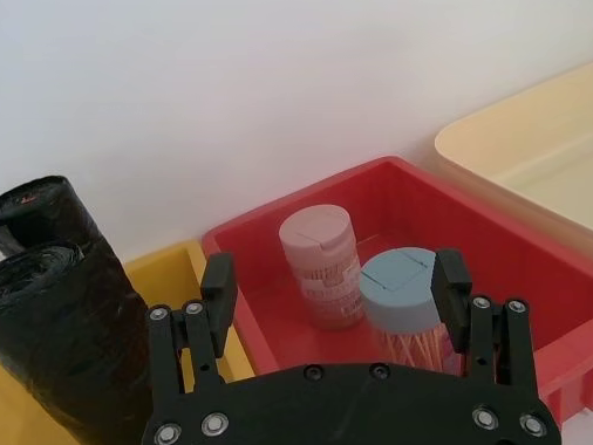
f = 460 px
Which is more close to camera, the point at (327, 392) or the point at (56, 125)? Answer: The point at (327, 392).
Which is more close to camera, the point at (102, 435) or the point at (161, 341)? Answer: The point at (161, 341).
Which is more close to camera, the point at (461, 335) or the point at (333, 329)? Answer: The point at (461, 335).
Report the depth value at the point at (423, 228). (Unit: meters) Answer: Approximately 0.379m.
